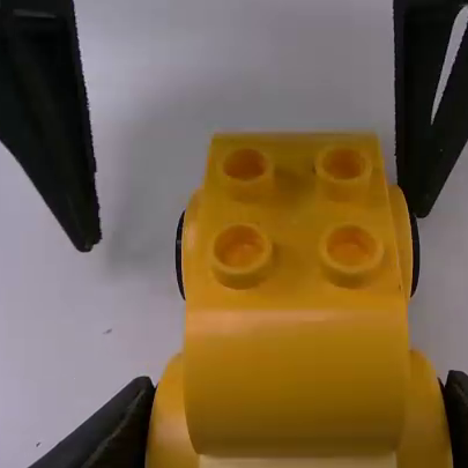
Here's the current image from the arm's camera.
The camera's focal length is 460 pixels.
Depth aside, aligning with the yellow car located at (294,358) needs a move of 1 mm to the left and 27 mm up.
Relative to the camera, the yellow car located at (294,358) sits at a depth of 67 mm.
